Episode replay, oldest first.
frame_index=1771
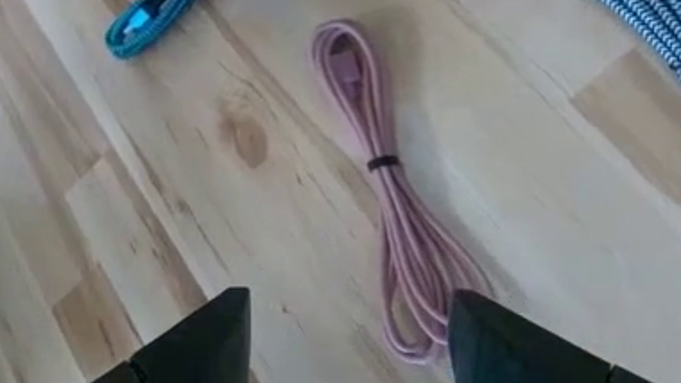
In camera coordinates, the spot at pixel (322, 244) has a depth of 0.268 meters.
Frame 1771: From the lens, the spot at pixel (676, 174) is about 0.224 meters away.
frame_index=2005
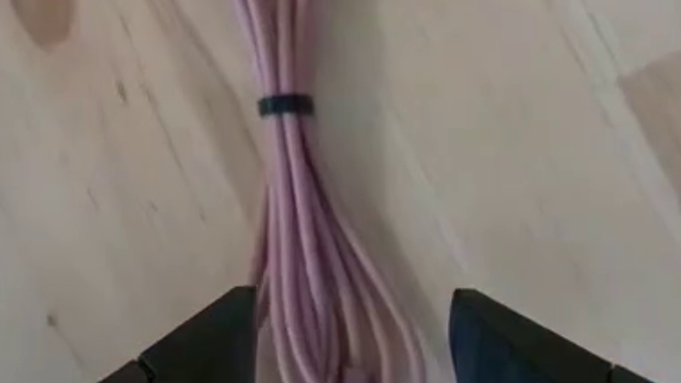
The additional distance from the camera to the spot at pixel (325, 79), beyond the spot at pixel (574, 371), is 0.072 meters.
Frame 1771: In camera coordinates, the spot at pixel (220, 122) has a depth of 0.300 meters.
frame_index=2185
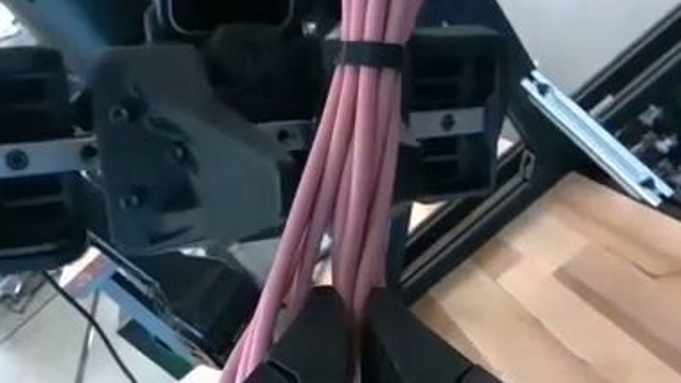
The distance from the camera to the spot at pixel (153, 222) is 0.163 meters.
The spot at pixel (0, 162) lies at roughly 0.161 meters from the camera.
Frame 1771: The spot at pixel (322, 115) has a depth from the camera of 0.281 meters.
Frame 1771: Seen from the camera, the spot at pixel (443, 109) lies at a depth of 0.260 meters.
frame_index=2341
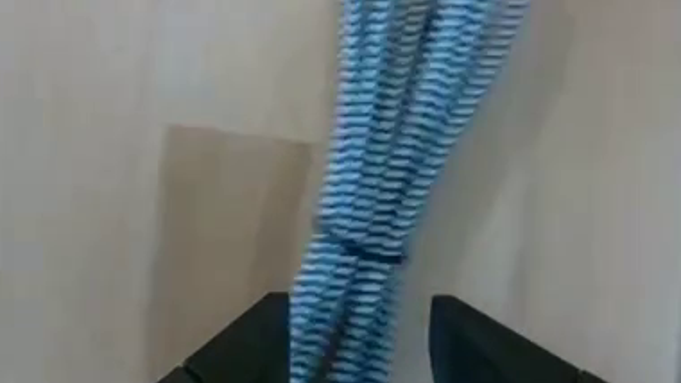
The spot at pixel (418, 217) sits 0.122 meters from the camera.
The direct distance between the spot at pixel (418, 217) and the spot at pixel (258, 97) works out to 0.042 meters.
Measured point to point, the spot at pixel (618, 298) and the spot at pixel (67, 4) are 0.144 meters apart.
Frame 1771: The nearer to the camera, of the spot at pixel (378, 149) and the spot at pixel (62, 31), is the spot at pixel (378, 149).
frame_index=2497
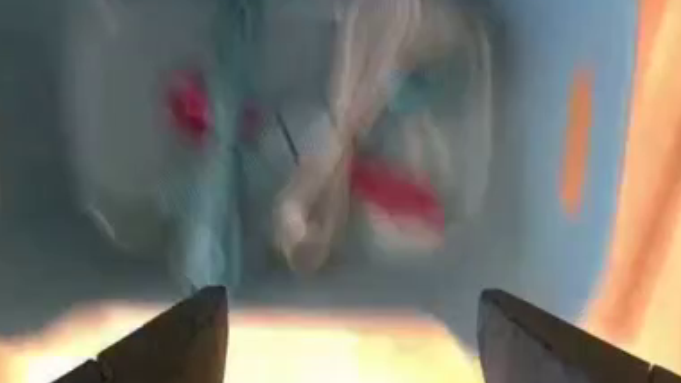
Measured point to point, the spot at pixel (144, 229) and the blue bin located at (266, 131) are 0.088 meters apart.
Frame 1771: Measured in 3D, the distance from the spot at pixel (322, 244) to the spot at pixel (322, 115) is 0.062 meters.
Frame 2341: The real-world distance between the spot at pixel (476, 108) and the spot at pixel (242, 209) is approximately 0.055 meters.
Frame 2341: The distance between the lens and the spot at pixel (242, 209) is 0.121 meters.
